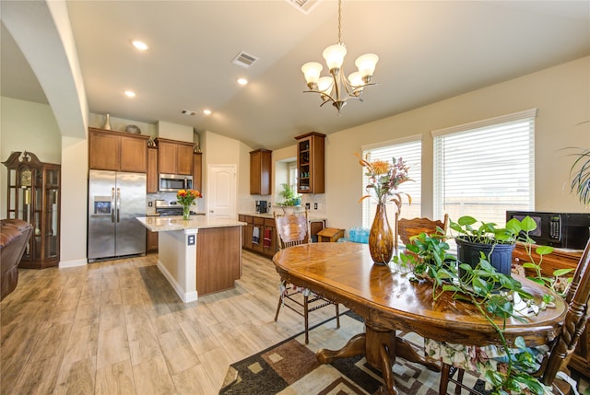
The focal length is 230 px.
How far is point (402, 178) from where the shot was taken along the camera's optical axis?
1451 millimetres

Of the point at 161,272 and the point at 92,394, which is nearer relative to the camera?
the point at 92,394

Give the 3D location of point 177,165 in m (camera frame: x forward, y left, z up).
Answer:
(5.35, 2.71, 0.74)

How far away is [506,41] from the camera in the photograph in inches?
79.8

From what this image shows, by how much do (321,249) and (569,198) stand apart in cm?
220

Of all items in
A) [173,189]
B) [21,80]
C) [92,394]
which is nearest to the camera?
[92,394]

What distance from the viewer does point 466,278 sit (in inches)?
41.0

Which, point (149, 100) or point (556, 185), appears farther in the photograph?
point (149, 100)

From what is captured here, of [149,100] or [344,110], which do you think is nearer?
[344,110]

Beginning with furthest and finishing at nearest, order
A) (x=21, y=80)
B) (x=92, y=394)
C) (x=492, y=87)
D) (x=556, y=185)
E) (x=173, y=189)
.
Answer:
(x=173, y=189)
(x=21, y=80)
(x=492, y=87)
(x=556, y=185)
(x=92, y=394)

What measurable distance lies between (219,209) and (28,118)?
3752mm

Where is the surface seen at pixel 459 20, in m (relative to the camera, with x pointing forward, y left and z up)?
(1.99, -1.41, 1.52)

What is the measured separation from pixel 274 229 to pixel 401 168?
3.40m

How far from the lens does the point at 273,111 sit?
13.6 ft

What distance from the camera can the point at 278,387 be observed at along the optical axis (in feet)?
4.88

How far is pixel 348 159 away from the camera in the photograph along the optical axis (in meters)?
4.01

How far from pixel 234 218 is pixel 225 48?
158 inches

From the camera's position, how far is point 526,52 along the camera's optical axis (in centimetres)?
205

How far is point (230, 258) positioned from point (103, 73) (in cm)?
323

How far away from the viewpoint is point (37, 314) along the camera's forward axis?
2350mm

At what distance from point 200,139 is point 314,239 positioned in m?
3.99

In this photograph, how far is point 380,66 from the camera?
264 centimetres

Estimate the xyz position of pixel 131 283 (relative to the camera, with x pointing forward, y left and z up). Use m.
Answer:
(3.27, 2.30, -1.21)
